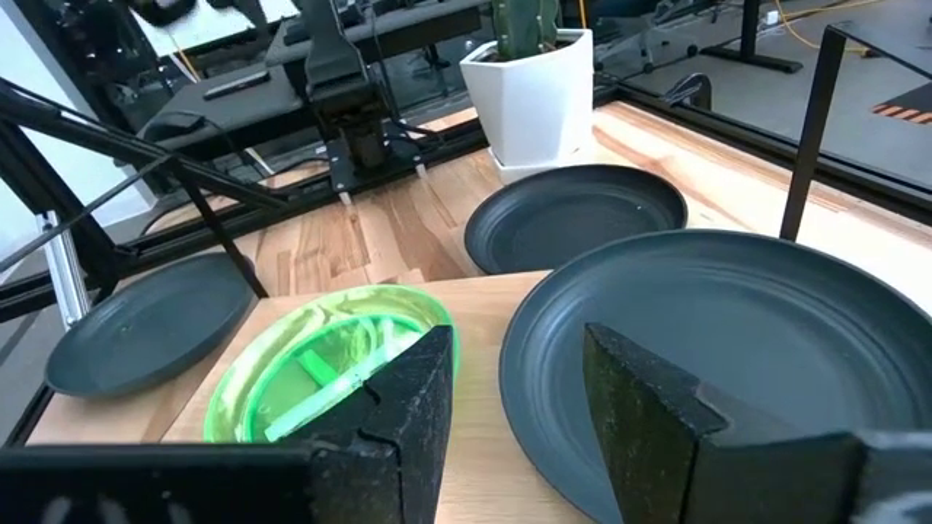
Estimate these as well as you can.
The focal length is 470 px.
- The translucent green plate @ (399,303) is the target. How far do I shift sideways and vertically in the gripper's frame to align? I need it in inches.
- left 2.6 inches; down 3.5 inches
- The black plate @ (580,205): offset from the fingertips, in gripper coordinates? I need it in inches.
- right 3.8 inches; down 2.4 inches; forward 14.7 inches
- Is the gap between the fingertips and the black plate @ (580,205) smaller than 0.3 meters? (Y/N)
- N
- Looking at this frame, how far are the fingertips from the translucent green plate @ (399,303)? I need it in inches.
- 9.3 inches
